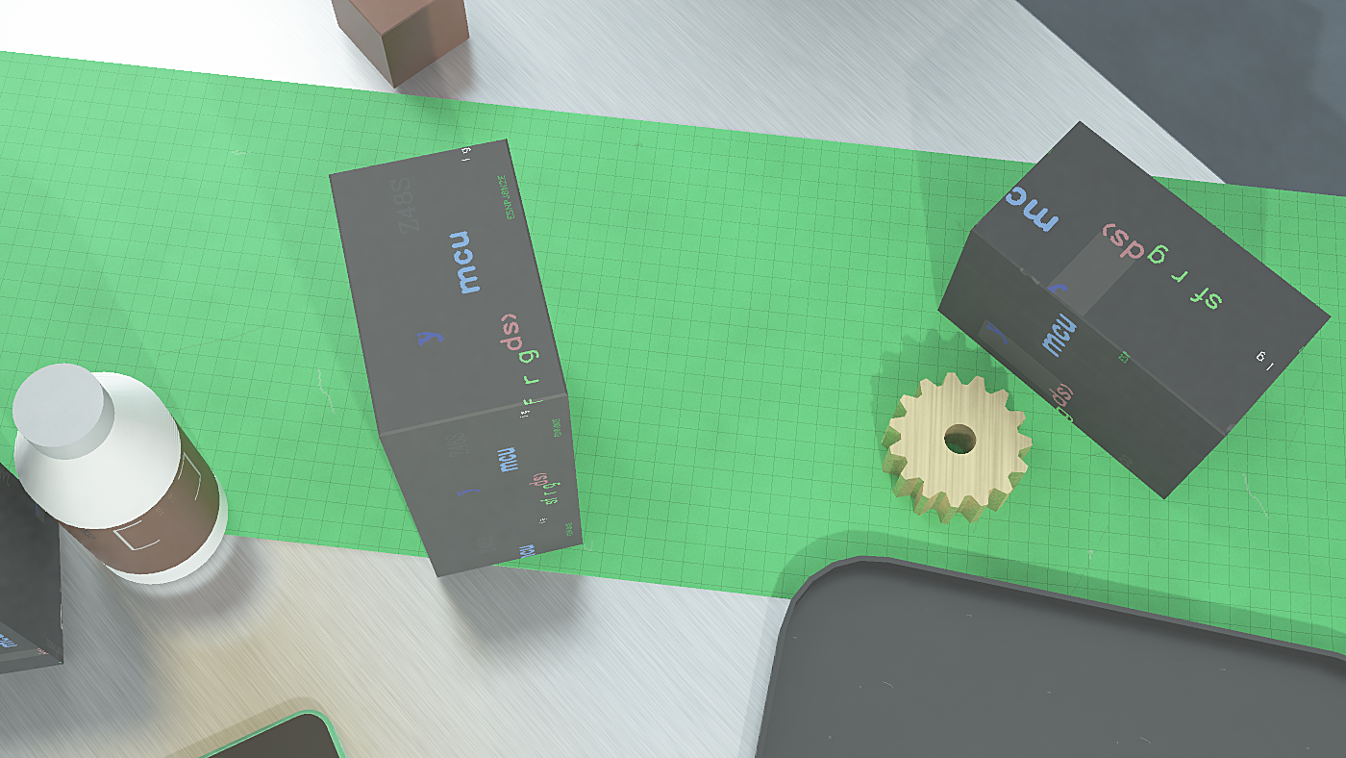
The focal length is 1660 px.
1. Estimate depth: the bottle @ (117,472).
22.7 inches
2. How far away does the box @ (461,354) sit from the point where this was shot?
20.6 inches
3. For this image, determine the depth of the gear @ (965,429).
26.6 inches
4. What's the camera depth reading for the point at (1175,219)?
25.5 inches
5. What's the range from the camera to the point at (465,271)?
21.0 inches
6. Measure the straight-line distance from the point at (724,346) to the bottle @ (117,472).
10.1 inches
7. Depth check: which is nearer the camera, the point at (41,429) or the point at (724,346)?
the point at (41,429)
